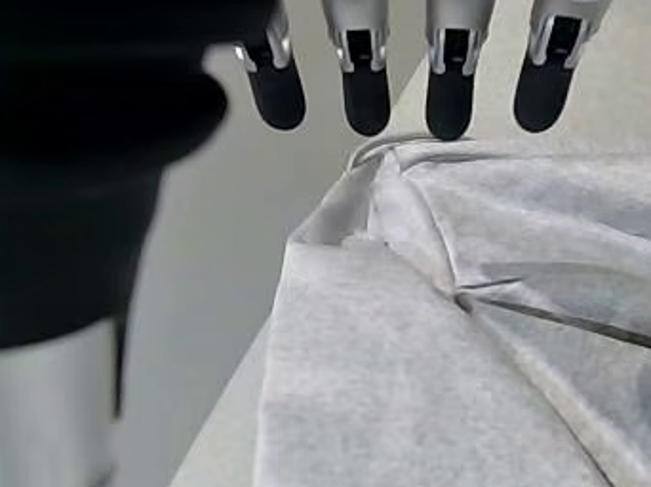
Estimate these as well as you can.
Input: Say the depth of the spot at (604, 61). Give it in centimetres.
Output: 35.4 cm.
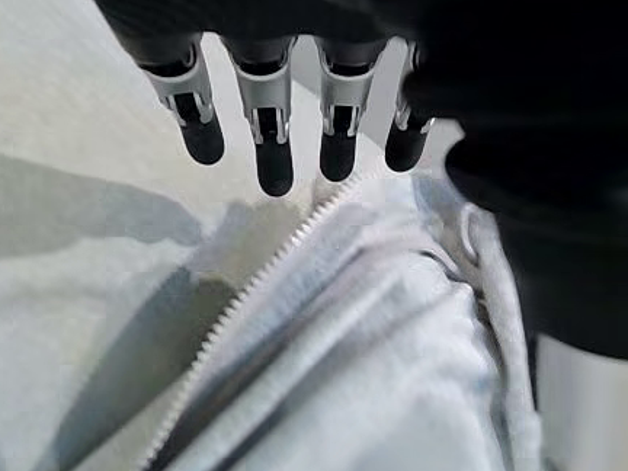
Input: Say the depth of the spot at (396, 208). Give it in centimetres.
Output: 19.1 cm.
